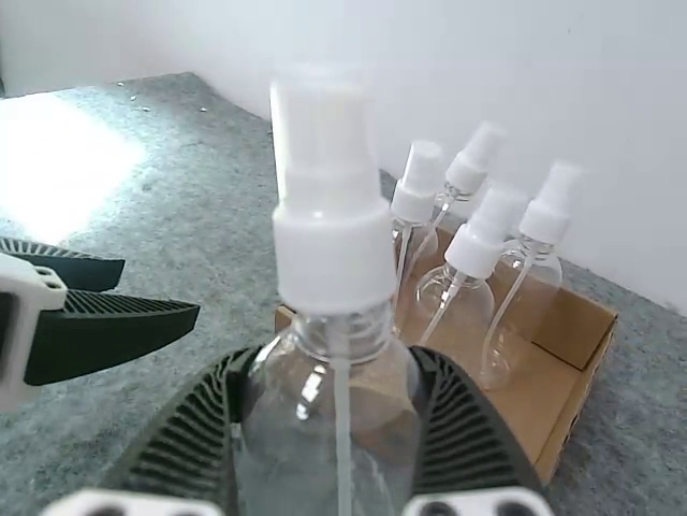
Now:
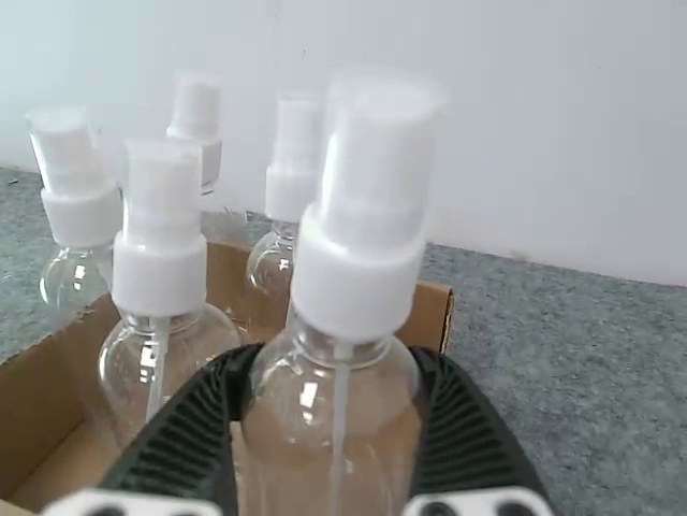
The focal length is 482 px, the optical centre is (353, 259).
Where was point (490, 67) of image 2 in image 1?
out of view
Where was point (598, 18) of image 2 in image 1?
out of view
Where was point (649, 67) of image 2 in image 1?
out of view
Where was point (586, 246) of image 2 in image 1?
out of view
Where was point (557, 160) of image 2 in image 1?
out of view
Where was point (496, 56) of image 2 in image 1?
out of view
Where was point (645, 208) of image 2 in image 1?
out of view
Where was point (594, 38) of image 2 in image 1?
out of view
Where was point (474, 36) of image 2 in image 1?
out of view
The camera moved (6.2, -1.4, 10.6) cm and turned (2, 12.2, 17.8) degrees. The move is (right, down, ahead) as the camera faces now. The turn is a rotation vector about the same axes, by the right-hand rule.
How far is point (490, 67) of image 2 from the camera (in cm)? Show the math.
Match in image 1: out of view, so can't triangulate
Estimated depth ~ 33.1 cm
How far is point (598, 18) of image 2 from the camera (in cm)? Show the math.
Match in image 1: out of view, so can't triangulate
Estimated depth ~ 30.3 cm
